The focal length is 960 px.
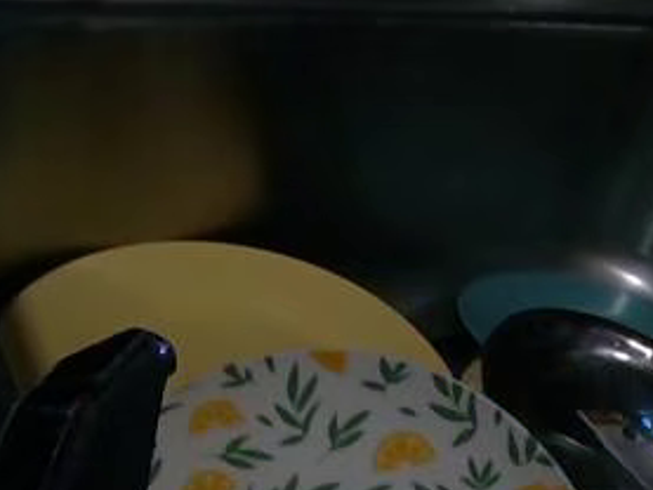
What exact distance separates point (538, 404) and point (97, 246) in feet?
0.705

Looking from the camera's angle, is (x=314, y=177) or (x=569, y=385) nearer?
(x=569, y=385)

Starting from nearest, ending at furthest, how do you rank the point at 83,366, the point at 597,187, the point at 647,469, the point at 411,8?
1. the point at 83,366
2. the point at 647,469
3. the point at 411,8
4. the point at 597,187

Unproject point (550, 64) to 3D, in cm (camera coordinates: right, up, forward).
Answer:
(12.6, 10.2, 53.7)

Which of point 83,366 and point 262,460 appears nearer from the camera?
point 83,366

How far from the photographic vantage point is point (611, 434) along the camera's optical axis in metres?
0.419

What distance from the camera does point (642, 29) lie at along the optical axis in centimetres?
56.2

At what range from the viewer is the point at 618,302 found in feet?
1.966

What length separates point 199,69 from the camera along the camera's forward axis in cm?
45.0

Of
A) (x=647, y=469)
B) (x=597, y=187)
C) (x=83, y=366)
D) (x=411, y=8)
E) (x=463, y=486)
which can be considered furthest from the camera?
(x=597, y=187)

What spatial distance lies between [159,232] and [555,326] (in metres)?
0.195

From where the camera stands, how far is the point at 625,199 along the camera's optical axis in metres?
0.597

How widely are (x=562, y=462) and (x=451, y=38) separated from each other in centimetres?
22.6

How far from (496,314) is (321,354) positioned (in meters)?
0.242

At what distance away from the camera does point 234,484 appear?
12.47 inches

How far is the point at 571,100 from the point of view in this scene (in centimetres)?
55.4

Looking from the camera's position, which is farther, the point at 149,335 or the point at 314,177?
the point at 314,177

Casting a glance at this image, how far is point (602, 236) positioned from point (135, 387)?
546mm

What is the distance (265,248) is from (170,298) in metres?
0.083

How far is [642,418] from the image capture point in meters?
0.421

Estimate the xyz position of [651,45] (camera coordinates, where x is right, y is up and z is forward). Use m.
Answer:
(0.194, 0.119, 0.564)

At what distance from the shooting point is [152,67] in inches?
17.15

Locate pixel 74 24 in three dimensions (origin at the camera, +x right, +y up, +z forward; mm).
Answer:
(-105, 92, 408)
